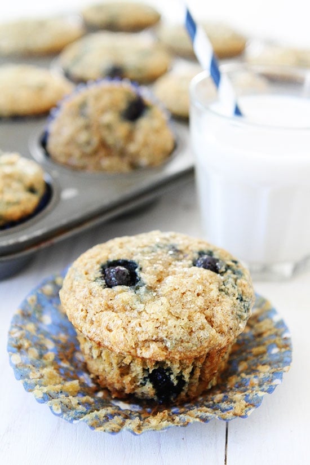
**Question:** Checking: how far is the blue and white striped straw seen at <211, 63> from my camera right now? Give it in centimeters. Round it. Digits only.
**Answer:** 42

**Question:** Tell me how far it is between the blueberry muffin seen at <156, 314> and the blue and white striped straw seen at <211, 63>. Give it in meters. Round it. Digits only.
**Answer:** 0.15

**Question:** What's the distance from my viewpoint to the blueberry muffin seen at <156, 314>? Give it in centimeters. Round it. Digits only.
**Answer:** 33

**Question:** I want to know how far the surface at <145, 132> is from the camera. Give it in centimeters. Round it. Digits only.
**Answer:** 49

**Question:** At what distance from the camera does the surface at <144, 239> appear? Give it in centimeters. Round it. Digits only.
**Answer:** 37

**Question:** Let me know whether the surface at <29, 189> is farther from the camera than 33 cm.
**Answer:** Yes.

